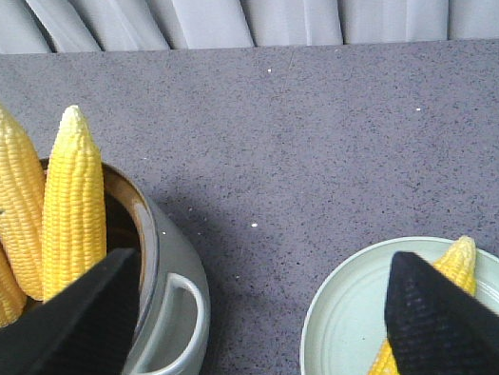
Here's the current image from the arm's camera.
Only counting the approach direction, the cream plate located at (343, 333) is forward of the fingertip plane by 21.4 centimetres.
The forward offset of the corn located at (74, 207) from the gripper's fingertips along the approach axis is 21.9 centimetres.
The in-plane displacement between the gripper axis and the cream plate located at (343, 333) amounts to 6.7 centimetres right and 19.9 centimetres down.
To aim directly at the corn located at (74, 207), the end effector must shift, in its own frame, down.
